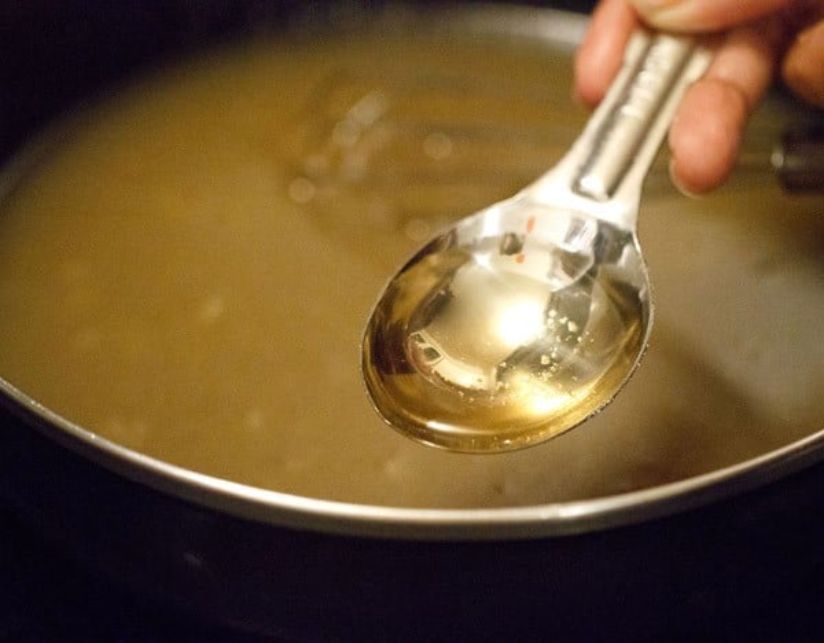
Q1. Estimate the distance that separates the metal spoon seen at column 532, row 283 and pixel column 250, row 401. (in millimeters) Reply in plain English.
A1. The direct distance between the metal spoon seen at column 532, row 283 and pixel column 250, row 401 works out to 49 mm.

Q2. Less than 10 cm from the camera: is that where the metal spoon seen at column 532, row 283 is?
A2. no

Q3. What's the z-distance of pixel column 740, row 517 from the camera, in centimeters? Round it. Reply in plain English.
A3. The range from the camera to pixel column 740, row 517 is 17 cm.

